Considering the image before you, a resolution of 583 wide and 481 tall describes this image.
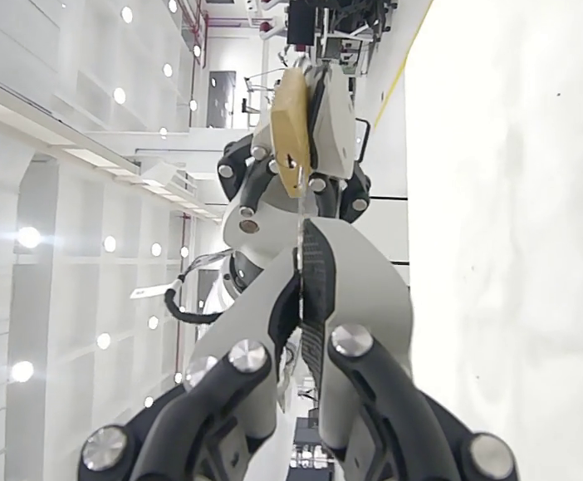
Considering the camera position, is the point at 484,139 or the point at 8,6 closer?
the point at 484,139

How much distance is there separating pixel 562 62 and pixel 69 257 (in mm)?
4507

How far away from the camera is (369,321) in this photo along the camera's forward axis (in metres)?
0.096

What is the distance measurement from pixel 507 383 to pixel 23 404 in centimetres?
427.8

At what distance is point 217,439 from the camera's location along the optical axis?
0.244ft

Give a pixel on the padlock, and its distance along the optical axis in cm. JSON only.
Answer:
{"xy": [291, 130], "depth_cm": 16.6}

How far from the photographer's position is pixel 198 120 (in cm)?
589.5

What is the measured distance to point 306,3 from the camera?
3.958 metres

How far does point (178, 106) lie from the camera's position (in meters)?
5.745

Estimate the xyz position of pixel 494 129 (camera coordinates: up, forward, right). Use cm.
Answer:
(9.2, 33.8, 16.5)

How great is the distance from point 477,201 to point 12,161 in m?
3.922

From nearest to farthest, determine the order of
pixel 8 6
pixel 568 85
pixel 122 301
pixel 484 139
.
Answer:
pixel 568 85, pixel 484 139, pixel 8 6, pixel 122 301

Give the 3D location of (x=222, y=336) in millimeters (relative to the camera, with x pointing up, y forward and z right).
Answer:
(-22, 94, -17)

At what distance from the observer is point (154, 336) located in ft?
17.842

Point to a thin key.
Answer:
[301,217]

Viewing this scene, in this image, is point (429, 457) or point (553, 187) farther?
point (553, 187)

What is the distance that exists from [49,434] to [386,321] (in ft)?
15.229

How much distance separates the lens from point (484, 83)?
35.1cm

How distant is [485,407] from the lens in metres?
0.365
